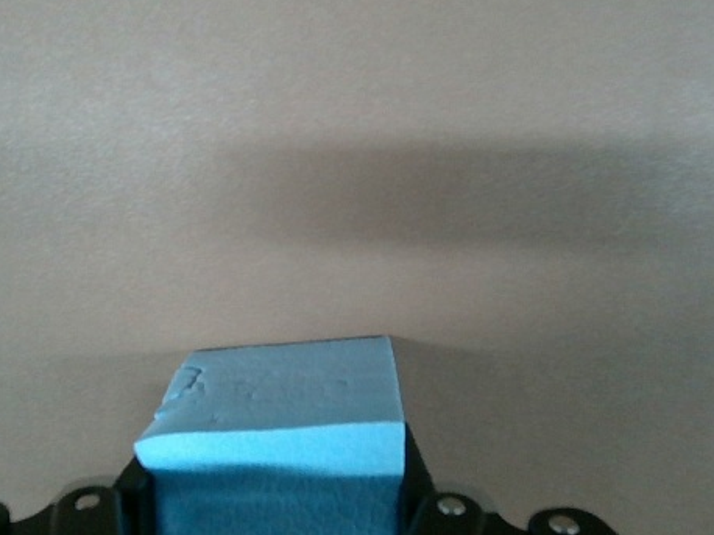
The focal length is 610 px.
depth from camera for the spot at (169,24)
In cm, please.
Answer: 16.3
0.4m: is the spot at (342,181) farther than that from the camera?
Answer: No.
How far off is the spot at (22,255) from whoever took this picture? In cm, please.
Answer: 17.2
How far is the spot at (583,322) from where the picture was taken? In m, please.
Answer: 0.183
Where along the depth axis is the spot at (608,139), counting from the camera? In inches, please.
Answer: 6.9
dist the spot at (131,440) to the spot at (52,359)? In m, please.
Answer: 0.035
